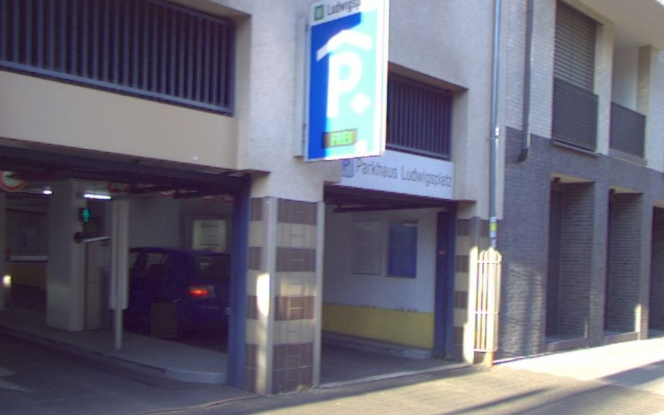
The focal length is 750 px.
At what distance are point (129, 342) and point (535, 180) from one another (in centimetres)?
662

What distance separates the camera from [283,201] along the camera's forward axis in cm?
784

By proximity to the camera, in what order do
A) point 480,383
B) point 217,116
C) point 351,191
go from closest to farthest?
point 217,116, point 480,383, point 351,191

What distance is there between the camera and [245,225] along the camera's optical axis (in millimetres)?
7997

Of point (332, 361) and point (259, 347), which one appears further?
point (332, 361)

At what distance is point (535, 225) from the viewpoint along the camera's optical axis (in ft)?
38.9

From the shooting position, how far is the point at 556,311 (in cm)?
1378

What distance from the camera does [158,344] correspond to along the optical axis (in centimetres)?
997

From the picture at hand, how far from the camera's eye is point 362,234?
40.9ft

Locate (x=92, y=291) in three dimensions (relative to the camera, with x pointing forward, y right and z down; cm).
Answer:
(1135, -370, 124)

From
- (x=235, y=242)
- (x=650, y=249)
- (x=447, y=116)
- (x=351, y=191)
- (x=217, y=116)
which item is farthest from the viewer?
(x=650, y=249)

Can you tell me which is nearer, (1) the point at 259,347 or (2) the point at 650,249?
(1) the point at 259,347

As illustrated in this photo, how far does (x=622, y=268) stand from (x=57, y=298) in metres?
11.0

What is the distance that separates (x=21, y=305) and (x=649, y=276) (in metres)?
12.7

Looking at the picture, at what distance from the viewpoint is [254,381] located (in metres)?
7.75

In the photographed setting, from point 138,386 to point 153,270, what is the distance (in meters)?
4.27

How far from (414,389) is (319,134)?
2.89 m

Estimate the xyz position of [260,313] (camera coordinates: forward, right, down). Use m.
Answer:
(7.77, -0.76, 1.07)

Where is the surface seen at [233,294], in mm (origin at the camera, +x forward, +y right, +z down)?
(8151, -1083, 924)

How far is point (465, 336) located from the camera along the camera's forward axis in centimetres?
1070

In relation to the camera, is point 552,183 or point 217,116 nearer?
point 217,116

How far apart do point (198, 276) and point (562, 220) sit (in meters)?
6.82

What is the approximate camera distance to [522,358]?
1107 centimetres
